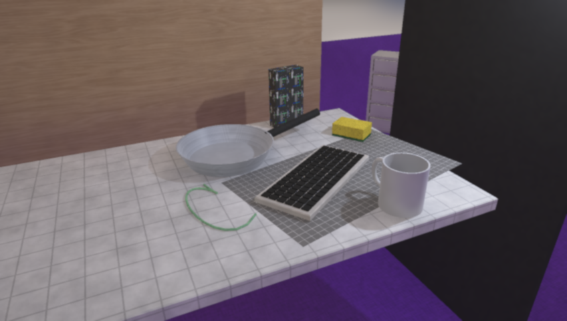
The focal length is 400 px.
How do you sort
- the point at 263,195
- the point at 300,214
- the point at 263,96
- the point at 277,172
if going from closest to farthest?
the point at 300,214 < the point at 263,195 < the point at 277,172 < the point at 263,96

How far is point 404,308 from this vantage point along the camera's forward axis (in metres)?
1.377

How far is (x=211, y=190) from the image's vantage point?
33.79 inches

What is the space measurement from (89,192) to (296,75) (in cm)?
61.6

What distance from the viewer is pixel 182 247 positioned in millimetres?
697

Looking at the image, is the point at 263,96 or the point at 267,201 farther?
the point at 263,96

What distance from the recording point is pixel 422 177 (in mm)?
731

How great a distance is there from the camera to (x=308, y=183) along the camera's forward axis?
85.3 cm

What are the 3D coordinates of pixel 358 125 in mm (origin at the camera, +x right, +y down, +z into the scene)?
(204, -96, 1089)

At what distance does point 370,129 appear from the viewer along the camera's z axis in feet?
3.630

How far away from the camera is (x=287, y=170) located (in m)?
0.945

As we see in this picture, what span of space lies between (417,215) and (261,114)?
755mm

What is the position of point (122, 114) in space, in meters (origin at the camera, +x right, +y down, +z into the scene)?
(-0.485, -0.140, 1.197)

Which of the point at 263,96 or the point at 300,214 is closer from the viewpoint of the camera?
the point at 300,214

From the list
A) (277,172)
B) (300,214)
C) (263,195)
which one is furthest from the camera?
(277,172)

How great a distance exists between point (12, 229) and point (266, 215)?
1.568 feet

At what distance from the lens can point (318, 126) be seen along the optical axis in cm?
118.6

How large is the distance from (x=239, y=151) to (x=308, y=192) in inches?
11.15

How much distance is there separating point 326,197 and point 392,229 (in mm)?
145

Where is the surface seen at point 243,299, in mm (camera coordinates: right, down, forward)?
(-144, 498, 1423)

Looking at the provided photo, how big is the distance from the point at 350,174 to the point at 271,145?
21.1 cm

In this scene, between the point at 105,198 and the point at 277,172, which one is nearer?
the point at 105,198

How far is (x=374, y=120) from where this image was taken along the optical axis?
2747mm
